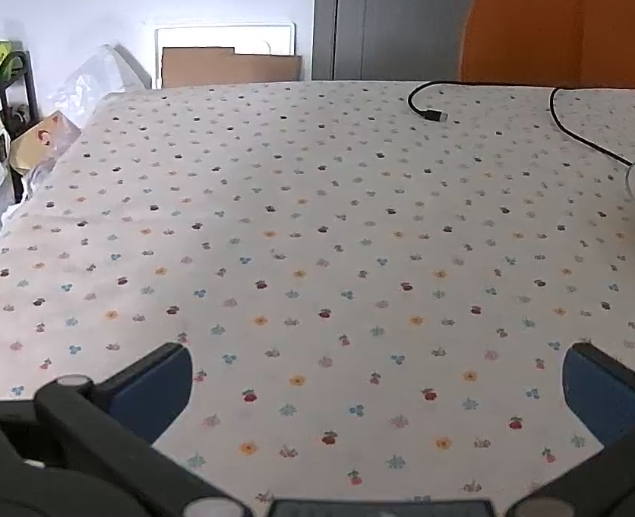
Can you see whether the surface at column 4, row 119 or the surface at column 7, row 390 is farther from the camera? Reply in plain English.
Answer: Of the pair the surface at column 4, row 119 and the surface at column 7, row 390, the one farther out is the surface at column 4, row 119.
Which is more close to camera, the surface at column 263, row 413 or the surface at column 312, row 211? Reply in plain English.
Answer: The surface at column 263, row 413 and the surface at column 312, row 211 differ in depth, and the closer of them is the surface at column 263, row 413.
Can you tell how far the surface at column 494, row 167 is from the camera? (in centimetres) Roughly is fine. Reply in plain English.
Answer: The z-distance from the camera to the surface at column 494, row 167 is 47 centimeters.
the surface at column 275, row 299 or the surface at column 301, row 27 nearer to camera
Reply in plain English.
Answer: In the comparison between the surface at column 275, row 299 and the surface at column 301, row 27, the closer to the camera is the surface at column 275, row 299.
